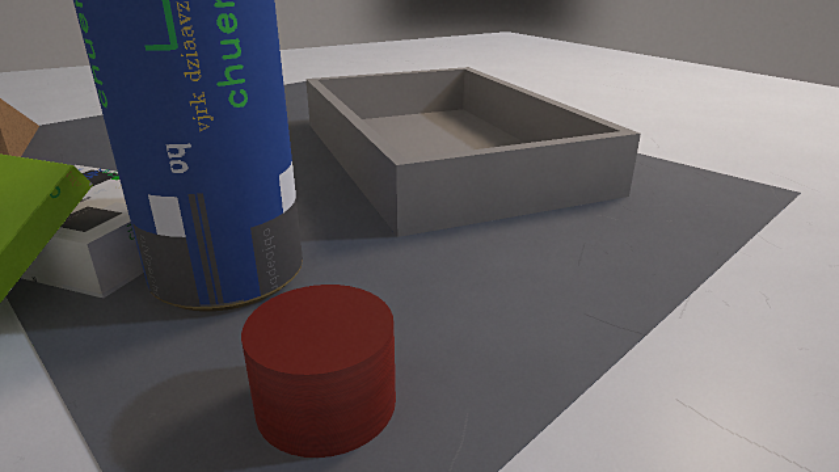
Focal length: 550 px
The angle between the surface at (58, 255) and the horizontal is 90 degrees.
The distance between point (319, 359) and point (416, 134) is 31 cm.
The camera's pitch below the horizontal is 27 degrees.
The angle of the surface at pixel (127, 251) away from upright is 0 degrees.
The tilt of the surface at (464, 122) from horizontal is 0 degrees.
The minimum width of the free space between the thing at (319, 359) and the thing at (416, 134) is 10 cm.
